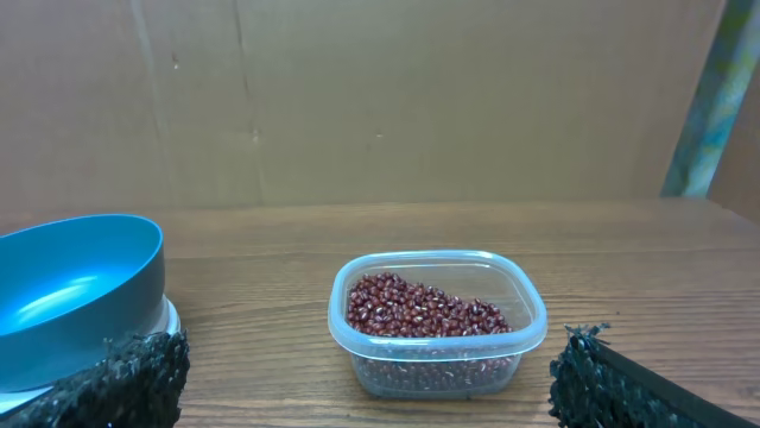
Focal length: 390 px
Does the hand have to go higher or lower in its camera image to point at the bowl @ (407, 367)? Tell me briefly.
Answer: Should be down.
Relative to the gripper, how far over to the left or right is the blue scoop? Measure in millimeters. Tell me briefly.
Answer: My estimate is 280 millimeters to the left.
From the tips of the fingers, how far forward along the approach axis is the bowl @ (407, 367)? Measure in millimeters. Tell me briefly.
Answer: 126 millimeters along the approach axis.
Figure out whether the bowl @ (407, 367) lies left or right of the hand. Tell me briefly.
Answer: right
